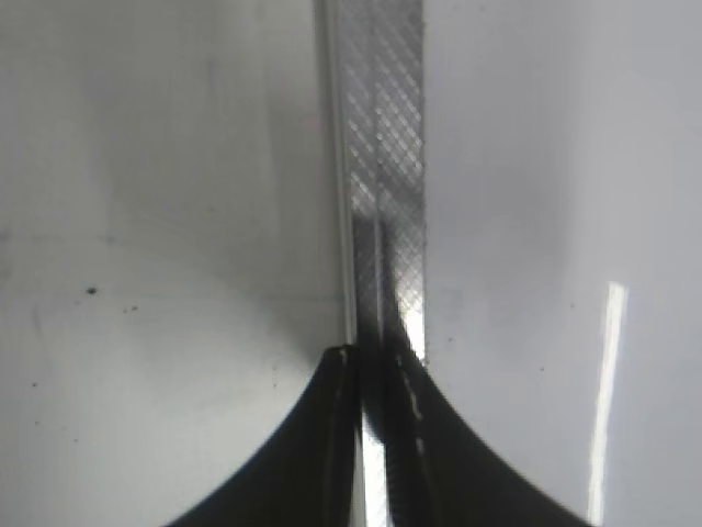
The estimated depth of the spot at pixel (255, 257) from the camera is 12 cm.
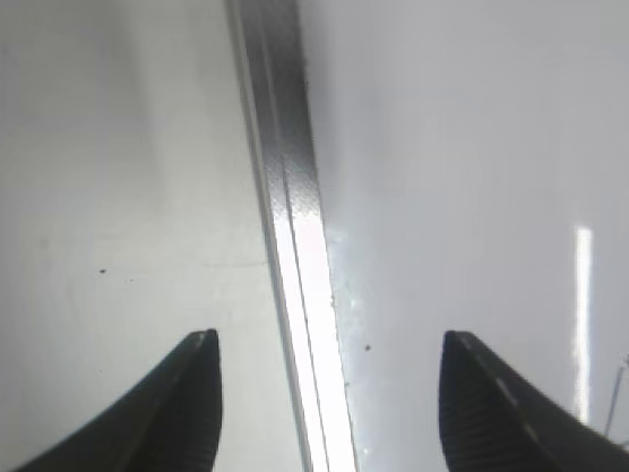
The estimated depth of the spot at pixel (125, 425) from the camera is 8 cm.
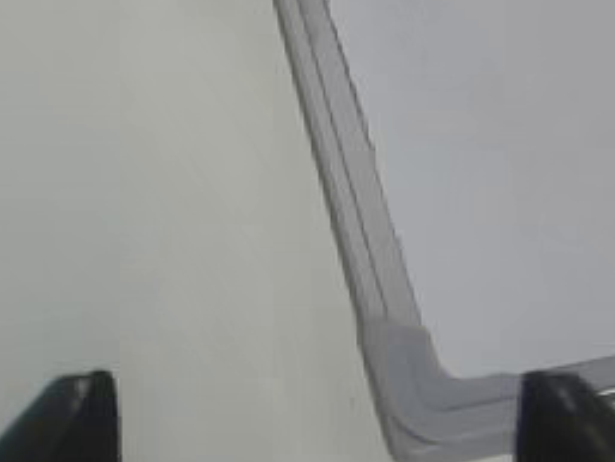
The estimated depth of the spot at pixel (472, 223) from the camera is 41 cm.
